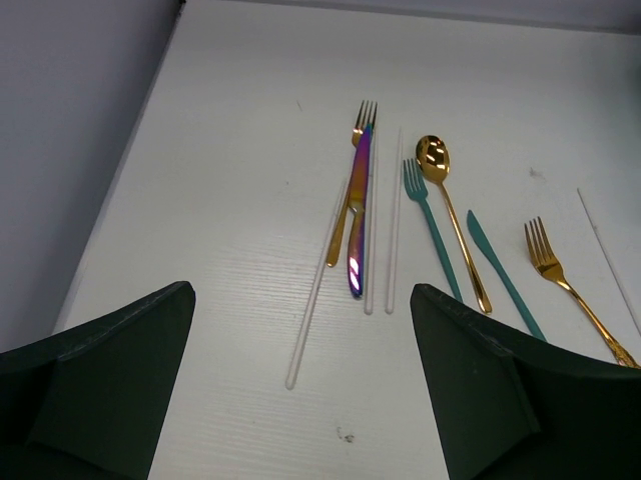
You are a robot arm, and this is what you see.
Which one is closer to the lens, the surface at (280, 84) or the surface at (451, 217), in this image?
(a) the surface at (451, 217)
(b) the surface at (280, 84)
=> a
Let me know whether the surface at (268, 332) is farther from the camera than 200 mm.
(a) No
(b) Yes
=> b
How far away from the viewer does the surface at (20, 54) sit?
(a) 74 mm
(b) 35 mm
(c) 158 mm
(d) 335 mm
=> d
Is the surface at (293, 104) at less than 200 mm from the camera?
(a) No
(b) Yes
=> a
